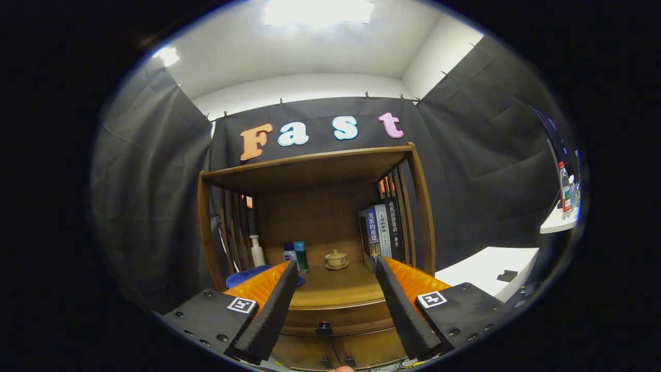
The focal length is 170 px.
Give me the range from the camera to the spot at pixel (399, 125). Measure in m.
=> About 1.303 m
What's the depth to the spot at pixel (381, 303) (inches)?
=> About 12.0 in
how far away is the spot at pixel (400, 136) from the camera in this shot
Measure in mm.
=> About 1273 mm
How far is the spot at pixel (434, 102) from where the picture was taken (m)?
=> About 1.206 m
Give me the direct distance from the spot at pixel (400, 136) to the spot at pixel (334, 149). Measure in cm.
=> About 58.2 cm
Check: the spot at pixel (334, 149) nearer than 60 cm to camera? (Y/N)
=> N
